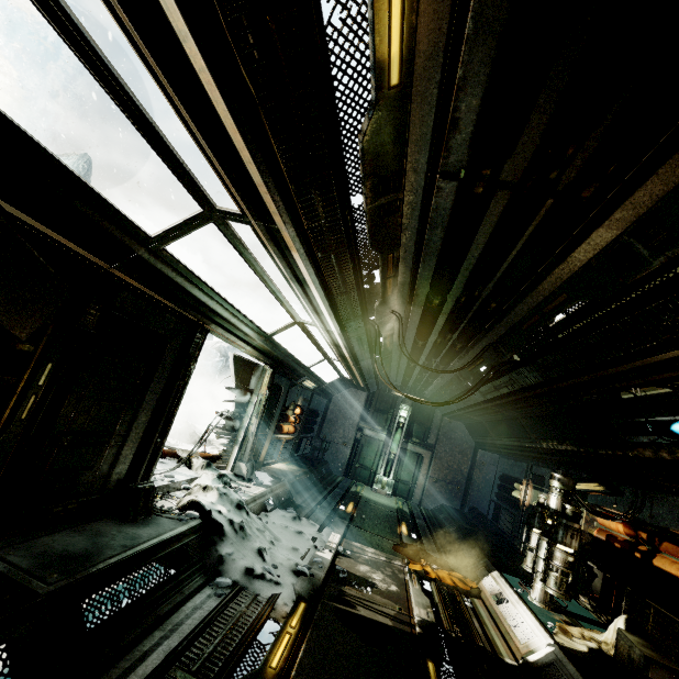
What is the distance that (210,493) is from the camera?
5.97 m

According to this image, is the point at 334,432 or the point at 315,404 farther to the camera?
the point at 334,432

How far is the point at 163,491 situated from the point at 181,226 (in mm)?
4561

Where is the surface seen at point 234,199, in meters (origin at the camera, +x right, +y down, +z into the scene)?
(-0.95, -1.26, 3.16)

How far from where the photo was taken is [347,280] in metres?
4.73

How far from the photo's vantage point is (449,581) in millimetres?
7235

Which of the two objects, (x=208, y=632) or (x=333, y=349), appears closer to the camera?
(x=208, y=632)

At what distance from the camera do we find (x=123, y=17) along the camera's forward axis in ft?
5.75

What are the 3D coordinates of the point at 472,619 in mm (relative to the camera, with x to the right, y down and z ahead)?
(2320, 4863, 6142)

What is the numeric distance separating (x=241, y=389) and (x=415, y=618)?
5605 mm

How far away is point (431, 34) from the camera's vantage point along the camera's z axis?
6.56 feet

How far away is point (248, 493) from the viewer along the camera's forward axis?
288 inches

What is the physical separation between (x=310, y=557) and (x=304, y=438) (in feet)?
29.0

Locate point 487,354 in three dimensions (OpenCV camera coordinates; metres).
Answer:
(2.97, 0.30, 7.10)

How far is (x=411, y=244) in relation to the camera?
13.8ft

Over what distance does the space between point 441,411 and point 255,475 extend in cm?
994

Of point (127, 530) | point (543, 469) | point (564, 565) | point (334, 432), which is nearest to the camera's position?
point (127, 530)

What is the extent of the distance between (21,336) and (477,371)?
27.1 feet

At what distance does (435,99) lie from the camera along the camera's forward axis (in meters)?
2.36

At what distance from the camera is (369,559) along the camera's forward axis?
725 cm

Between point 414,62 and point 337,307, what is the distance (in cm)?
356

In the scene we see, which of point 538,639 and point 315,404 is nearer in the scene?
point 538,639

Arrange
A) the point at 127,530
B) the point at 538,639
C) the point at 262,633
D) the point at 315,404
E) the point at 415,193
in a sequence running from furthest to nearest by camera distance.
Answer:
1. the point at 315,404
2. the point at 262,633
3. the point at 538,639
4. the point at 127,530
5. the point at 415,193
